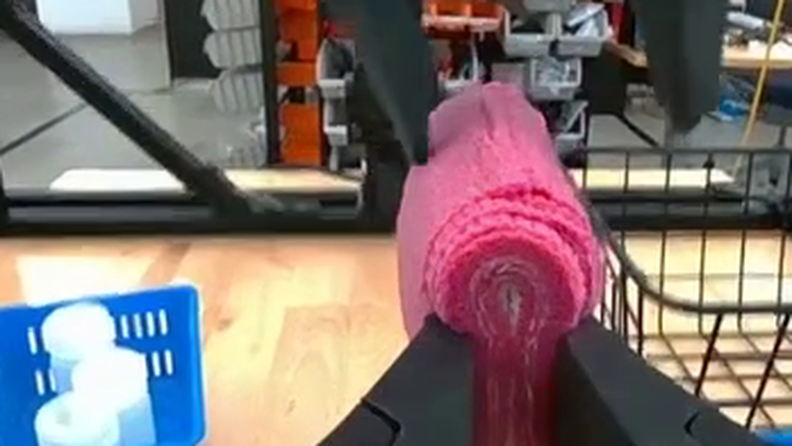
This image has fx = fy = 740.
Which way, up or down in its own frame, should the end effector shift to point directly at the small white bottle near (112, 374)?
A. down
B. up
A
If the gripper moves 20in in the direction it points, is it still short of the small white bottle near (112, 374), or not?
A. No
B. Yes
A
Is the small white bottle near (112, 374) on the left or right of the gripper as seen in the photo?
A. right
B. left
B
